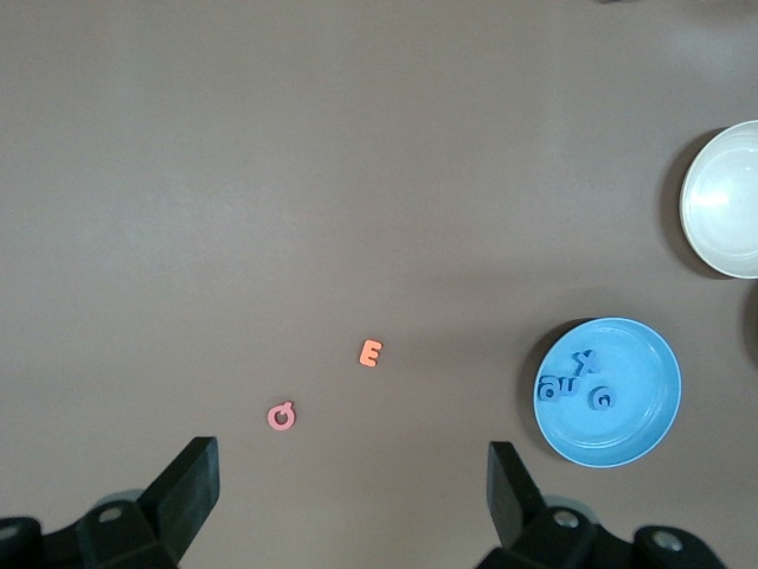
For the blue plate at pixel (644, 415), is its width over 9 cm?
Yes.
